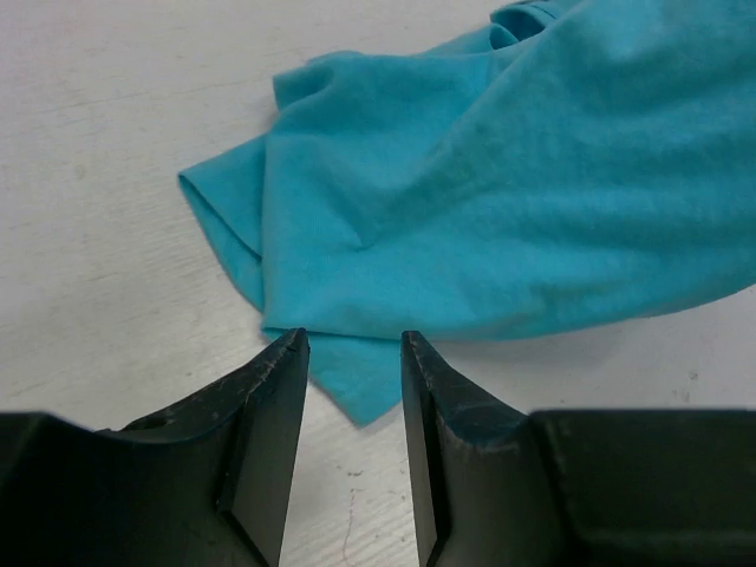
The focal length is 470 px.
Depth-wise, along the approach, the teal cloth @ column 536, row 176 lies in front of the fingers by 0.08 m.
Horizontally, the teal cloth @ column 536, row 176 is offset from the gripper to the right.
